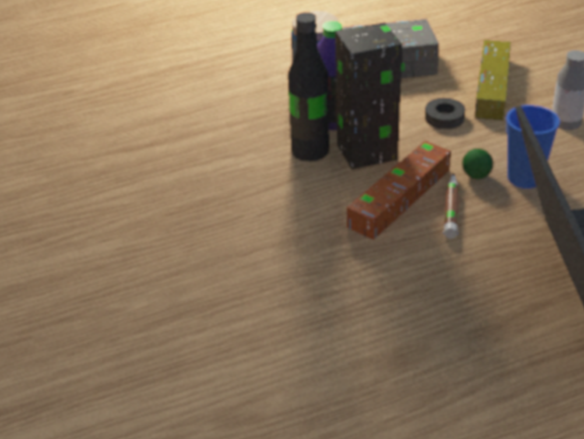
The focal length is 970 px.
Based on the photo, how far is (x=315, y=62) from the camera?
4.516 ft

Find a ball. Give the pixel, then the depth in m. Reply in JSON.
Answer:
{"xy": [477, 164], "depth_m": 1.393}

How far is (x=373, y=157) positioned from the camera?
4.756ft

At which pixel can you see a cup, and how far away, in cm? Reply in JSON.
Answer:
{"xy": [516, 146], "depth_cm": 135.9}

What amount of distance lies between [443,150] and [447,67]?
29.7 centimetres

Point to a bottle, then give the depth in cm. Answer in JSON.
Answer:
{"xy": [572, 91], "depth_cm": 146.6}

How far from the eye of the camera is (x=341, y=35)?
136.3cm

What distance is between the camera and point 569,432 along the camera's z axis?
1.077 metres

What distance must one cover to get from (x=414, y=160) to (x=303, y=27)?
25.0 cm

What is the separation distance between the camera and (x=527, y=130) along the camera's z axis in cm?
119.0

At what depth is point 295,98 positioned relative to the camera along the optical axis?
1.408m

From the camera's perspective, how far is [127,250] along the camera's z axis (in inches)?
52.42

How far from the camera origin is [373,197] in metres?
1.341

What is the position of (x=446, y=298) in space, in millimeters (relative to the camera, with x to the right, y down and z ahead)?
(195, 99, 1240)

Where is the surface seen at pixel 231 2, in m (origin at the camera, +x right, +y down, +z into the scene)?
(-0.119, -0.429, 1.887)

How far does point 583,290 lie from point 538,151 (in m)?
0.171

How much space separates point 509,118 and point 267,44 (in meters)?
0.551

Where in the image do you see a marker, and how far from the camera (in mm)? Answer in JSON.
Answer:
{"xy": [451, 209], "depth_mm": 1347}
